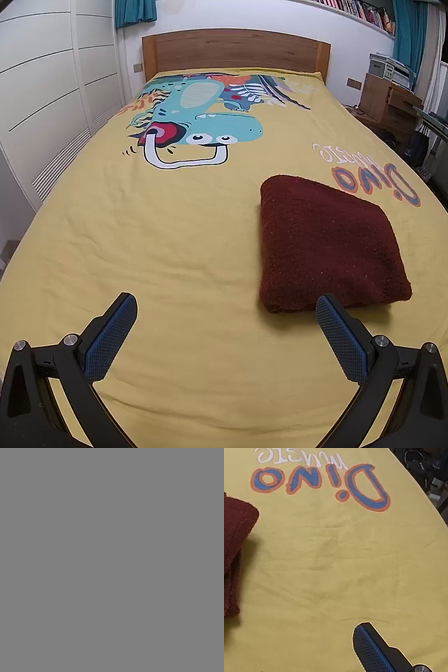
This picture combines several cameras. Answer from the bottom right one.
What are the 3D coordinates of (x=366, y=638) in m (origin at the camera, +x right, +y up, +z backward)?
(0.017, -0.037, -0.101)

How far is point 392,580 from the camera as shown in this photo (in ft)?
1.31

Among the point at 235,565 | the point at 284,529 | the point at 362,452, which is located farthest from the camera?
the point at 362,452

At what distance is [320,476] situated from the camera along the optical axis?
1.767ft

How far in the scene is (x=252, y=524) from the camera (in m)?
0.32

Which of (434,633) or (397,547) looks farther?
(397,547)

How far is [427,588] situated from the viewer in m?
0.42

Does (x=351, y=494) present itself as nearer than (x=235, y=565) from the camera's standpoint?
No

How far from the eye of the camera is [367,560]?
409mm

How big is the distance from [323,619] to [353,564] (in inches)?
4.72

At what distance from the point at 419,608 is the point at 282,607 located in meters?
0.25

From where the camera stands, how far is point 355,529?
448 millimetres

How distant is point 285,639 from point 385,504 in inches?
15.89

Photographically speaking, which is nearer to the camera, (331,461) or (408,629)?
(408,629)

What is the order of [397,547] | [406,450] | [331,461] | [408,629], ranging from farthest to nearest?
[406,450] > [331,461] > [397,547] > [408,629]

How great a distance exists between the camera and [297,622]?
306mm

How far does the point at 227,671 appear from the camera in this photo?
0.770ft

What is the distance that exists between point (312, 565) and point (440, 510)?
111.1 cm

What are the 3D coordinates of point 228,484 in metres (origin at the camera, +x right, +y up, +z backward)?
(-0.238, 0.177, -0.438)

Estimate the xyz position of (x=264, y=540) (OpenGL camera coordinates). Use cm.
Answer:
(-12.6, 3.5, -37.4)

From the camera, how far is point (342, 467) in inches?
24.06

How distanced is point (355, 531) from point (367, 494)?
0.16 m

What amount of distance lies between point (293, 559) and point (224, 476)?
296 mm
